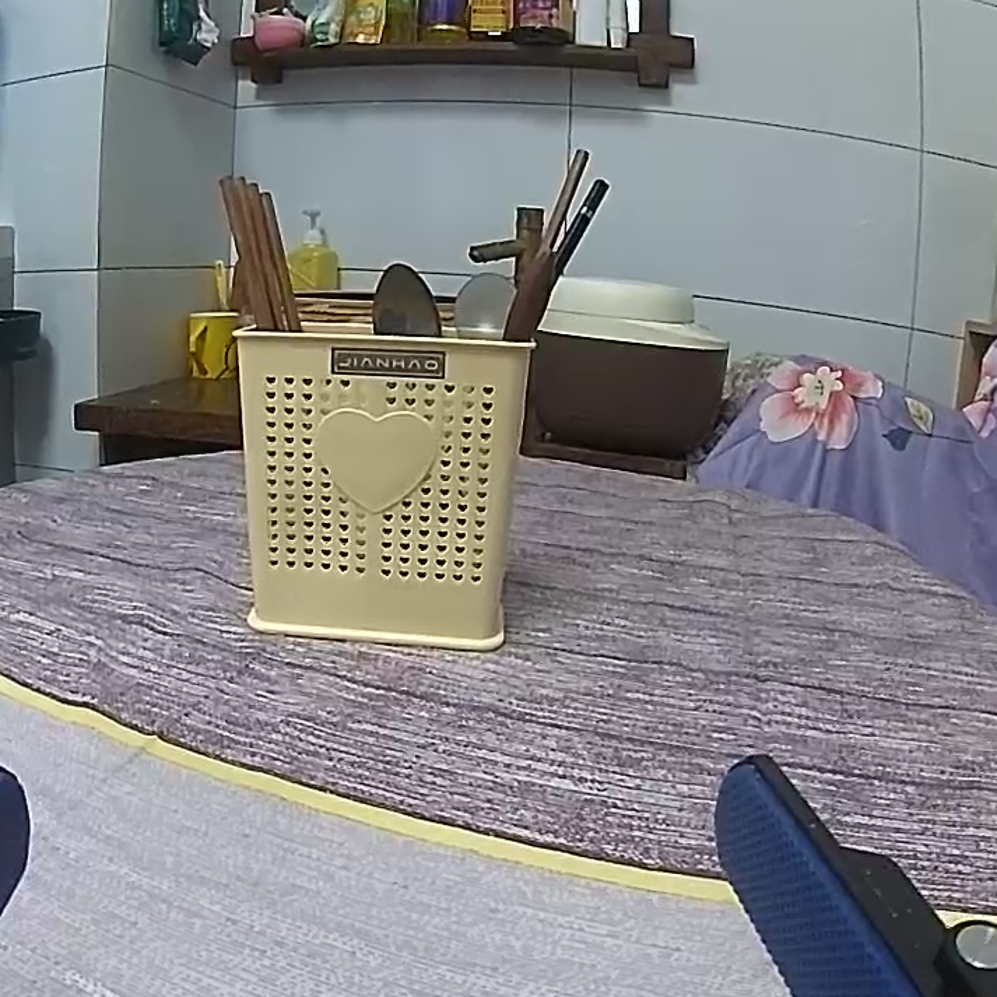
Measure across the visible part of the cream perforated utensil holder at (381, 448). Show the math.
Physical size ~ 12.9 cm
Edges: (246, 480), (511, 497)
Apparent size = sqrt((511 - 246)**2 + (497 - 480)**2) = 266 px
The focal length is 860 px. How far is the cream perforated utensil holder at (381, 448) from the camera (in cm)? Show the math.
Distance = focal length * physical size / apparent size = 860 * 12.9 / 266 = 41.7 cm
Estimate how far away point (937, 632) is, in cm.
43.5
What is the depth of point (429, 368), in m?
0.39
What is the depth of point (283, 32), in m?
1.26
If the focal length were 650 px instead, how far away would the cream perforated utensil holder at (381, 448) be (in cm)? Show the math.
Distance = focal length * physical size / apparent size = 650 * 12.9 / 266 = 31.5 cm
